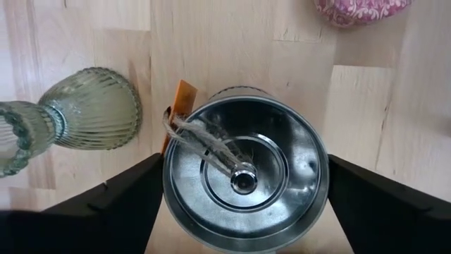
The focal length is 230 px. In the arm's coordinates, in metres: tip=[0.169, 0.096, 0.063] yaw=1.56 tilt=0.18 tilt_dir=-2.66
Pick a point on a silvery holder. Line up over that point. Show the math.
Silvery holder: pixel (245, 173)
Where the gripper would land: (246, 164)
Offset right in the image ≈ -0.001 m
Offset up in the image ≈ 0.001 m
Image right, in the arm's axes = (cos(yaw), sin(yaw)) = (cos(1.56), sin(1.56)) = (0.011, 1.000)
Image up, in the arm's axes = (-sin(yaw), cos(yaw)) = (-1.000, 0.011)
Move = offset right × image right + offset up × image up = -0.001 × (0.011, 1.000) + 0.001 × (-1.000, 0.011) = (-0.001, -0.001) m
New position = tip + move = (0.169, 0.096) + (-0.001, -0.001) = (0.168, 0.095) m
Length of the move = √((-0.001)² + (-0.001)²) = 0.001 m
Lined up already (within 0.02 m)? 0.001 < 0.02, so yes
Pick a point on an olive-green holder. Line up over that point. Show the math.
Olive-green holder: pixel (89, 109)
Where the gripper would land: (246, 164)
Offset right in the image ≈ -0.104 m
Offset up in the image ≈ 0.021 m
Image right, in the arm's axes = (cos(yaw), sin(yaw)) = (cos(1.56), sin(1.56)) = (0.011, 1.000)
Image up, in the arm's axes = (-sin(yaw), cos(yaw)) = (-1.000, 0.011)
Move = offset right × image right + offset up × image up = -0.104 × (0.011, 1.000) + 0.021 × (-1.000, 0.011) = (-0.022, -0.104) m
New position = tip + move = (0.169, 0.096) + (-0.022, -0.104) = (0.147, -0.008) m
Length of the move = √((-0.022)² + (-0.104)²) = 0.106 m
Lined up already (within 0.02 m)? 0.106 ≥ 0.02, so no
